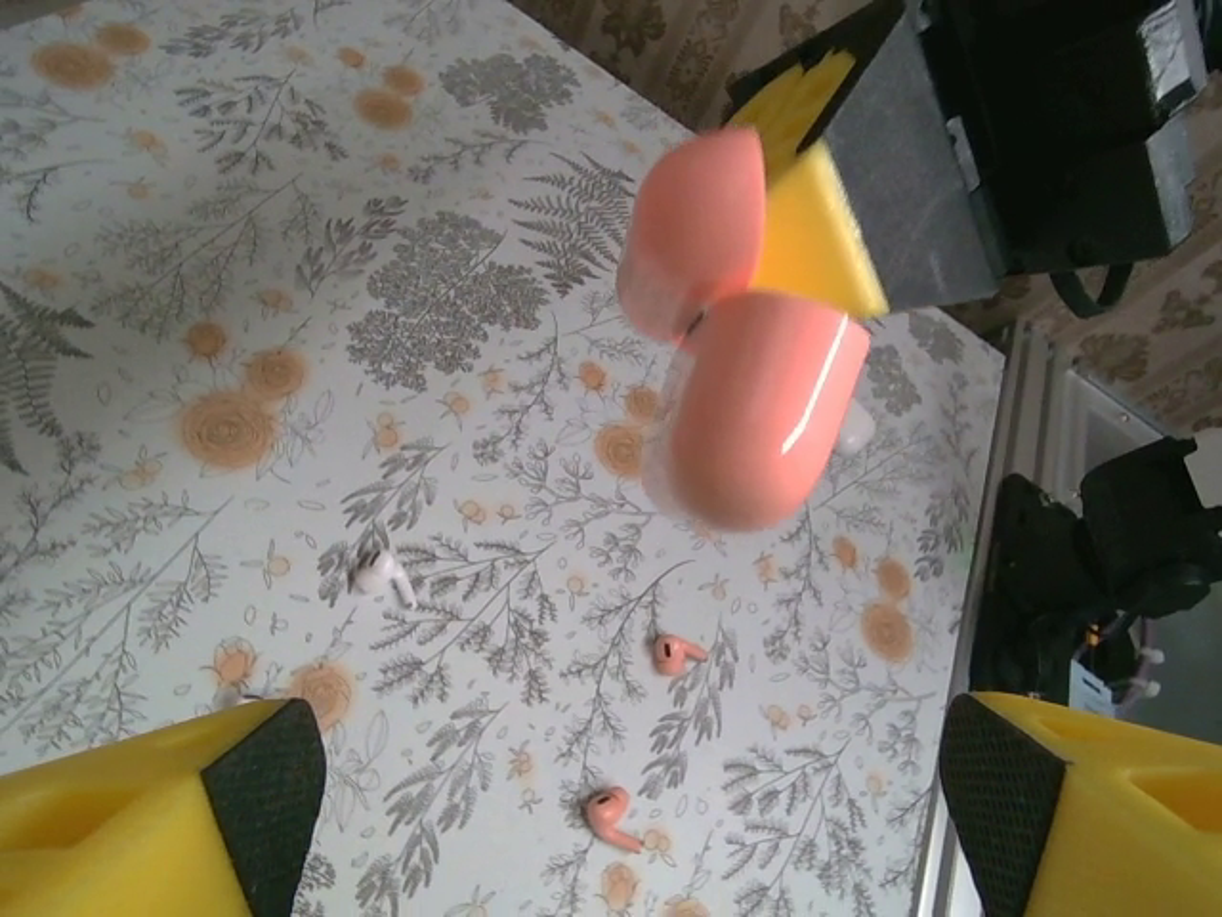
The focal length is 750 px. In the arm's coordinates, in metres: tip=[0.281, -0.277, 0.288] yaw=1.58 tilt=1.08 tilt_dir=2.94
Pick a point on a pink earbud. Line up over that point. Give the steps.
Pink earbud: pixel (608, 803)
Going straight down, the gripper lands at: (391, 883)
Error right in the image ≈ 0.092 m
Error up in the image ≈ 0.034 m
Image right, in the arm's axes = (cos(yaw), sin(yaw)) = (cos(1.58), sin(1.58)) = (-0.009, 1.000)
Image up, in the arm's axes = (-sin(yaw), cos(yaw)) = (-1.000, -0.009)
Move = error right × image right + error up × image up = 0.092 × (-0.009, 1.000) + 0.034 × (-1.000, -0.009) = (-0.035, 0.092) m
New position = tip + move = (0.281, -0.277) + (-0.035, 0.092) = (0.246, -0.185) m
Length of the move = √((-0.035)² + 0.092²) = 0.098 m
Lined up already (within 0.02 m)? 0.098 ≥ 0.02, so no
